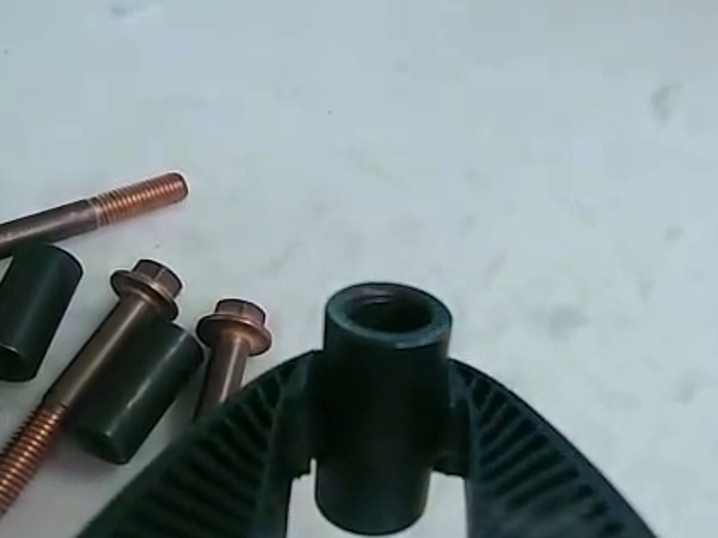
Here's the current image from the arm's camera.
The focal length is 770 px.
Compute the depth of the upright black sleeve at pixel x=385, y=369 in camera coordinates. 11.9 cm.
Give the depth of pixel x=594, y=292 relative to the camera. Roughly 25.4 cm.
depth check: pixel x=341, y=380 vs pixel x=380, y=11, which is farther Pixel x=380, y=11 is more distant.
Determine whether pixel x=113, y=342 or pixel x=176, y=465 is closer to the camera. I'd say pixel x=176, y=465.
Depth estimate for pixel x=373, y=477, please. Maybe 12.7 cm.
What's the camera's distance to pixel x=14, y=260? The camera is 21.9 cm from pixel x=14, y=260.
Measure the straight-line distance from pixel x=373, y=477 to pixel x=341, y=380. I get 1.8 cm.
